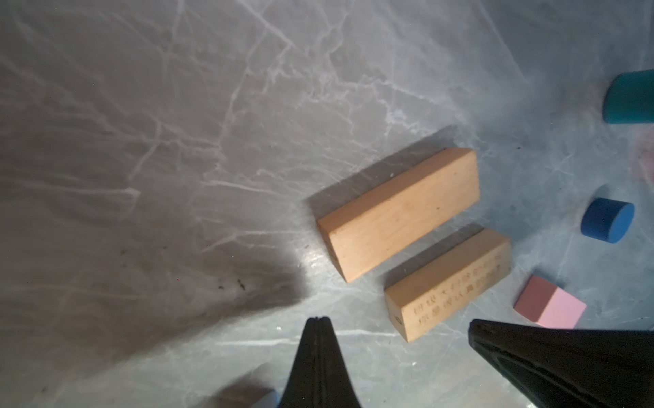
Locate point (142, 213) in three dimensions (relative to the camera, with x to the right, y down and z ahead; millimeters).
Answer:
(-59, 4, 77)

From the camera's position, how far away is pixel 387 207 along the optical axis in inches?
3.63

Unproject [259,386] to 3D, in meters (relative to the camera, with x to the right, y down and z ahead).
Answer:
(-0.029, 0.085, 0.112)

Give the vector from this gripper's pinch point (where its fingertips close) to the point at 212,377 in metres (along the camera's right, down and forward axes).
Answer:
(-0.046, 0.023, 0.008)

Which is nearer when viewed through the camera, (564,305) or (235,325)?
(235,325)

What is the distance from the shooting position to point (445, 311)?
0.123 metres

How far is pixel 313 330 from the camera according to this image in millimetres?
83

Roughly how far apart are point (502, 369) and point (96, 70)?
0.693 ft

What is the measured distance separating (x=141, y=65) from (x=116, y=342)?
0.299 ft

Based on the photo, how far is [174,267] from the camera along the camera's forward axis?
85 millimetres

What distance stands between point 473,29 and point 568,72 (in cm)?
7.9

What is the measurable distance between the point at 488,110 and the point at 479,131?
11 mm

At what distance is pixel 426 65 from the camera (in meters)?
0.099

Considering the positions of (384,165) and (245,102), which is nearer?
(245,102)

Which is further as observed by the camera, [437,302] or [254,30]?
[437,302]

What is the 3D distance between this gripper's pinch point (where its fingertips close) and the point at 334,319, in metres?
0.025

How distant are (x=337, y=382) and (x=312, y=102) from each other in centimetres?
8.5

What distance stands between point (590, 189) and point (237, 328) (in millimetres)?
255

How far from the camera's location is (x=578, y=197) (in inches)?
6.61

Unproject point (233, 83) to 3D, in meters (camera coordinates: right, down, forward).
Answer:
(-0.028, -0.036, 0.077)

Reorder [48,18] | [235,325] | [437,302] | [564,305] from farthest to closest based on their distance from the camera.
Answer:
[564,305]
[437,302]
[235,325]
[48,18]

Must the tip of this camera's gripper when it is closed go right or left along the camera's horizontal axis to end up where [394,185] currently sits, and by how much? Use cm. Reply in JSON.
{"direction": "right", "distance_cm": 3.4}

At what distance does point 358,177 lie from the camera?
10.1cm

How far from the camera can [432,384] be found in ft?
0.537

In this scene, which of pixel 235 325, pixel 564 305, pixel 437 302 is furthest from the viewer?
pixel 564 305

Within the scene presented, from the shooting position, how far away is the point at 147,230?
79 millimetres

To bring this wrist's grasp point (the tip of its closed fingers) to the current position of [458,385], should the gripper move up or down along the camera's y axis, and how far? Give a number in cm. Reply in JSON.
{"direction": "down", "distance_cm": 8.4}
